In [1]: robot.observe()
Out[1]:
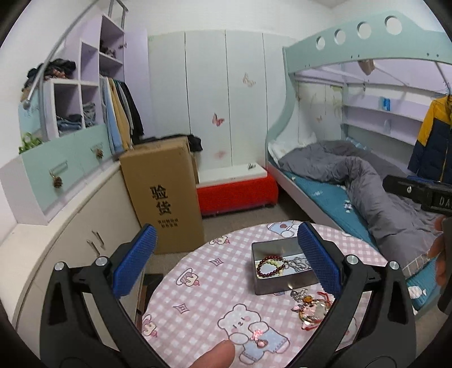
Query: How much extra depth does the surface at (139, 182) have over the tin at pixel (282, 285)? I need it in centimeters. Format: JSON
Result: {"result_cm": 73.7}
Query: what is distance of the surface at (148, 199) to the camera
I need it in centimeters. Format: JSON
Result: {"result_cm": 106.4}
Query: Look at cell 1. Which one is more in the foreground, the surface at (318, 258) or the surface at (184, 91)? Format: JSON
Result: {"result": "surface at (318, 258)"}
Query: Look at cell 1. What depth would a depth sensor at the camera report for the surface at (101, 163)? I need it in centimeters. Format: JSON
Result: {"result_cm": 87.9}
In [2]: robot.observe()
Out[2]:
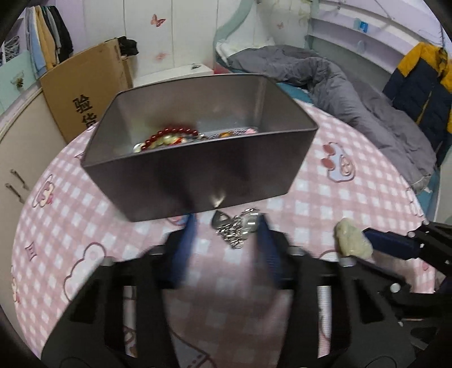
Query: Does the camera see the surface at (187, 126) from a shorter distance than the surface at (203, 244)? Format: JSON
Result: {"result": false}
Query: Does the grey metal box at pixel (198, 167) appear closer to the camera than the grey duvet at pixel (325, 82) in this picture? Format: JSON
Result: {"result": true}
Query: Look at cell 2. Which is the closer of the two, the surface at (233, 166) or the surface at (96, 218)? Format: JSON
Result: {"result": "surface at (233, 166)"}
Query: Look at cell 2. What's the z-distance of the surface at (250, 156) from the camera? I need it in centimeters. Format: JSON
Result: {"result_cm": 9.6}
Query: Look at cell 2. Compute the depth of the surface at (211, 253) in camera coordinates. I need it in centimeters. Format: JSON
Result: {"result_cm": 11.2}
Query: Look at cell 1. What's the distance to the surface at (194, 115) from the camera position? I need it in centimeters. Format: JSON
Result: {"result_cm": 159.5}
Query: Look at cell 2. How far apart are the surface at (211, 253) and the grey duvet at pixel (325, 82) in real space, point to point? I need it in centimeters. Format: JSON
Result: {"result_cm": 101.5}
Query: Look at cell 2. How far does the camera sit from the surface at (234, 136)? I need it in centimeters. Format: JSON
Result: {"result_cm": 8.2}
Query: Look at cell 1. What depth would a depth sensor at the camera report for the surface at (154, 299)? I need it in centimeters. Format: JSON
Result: {"result_cm": 27.2}
